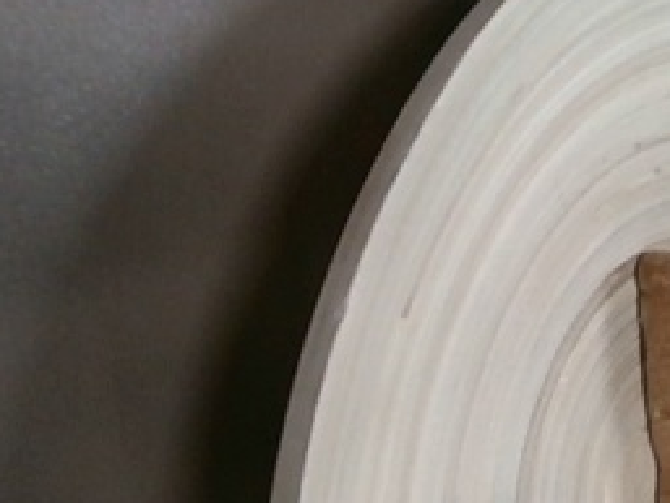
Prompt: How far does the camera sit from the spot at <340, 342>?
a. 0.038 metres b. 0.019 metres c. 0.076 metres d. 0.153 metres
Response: d

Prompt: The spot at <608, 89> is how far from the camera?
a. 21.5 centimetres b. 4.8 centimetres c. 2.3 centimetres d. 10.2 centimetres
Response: a

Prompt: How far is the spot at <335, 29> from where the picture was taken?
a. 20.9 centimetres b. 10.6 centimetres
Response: a

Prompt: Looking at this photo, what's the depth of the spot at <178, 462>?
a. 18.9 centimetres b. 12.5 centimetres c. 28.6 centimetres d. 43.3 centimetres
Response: a

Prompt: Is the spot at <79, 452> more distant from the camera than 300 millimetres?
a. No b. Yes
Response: a

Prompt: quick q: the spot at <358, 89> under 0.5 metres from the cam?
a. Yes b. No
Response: a

